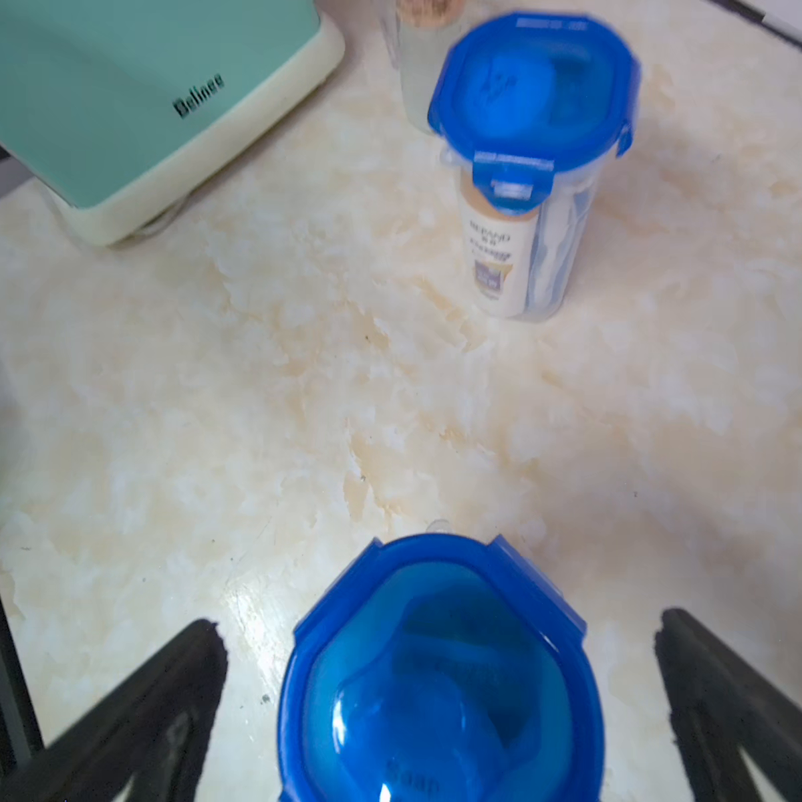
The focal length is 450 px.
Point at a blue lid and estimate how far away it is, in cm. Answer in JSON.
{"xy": [440, 694], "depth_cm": 11.7}
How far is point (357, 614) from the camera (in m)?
0.130
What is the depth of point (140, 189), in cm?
35.7
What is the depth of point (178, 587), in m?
0.281
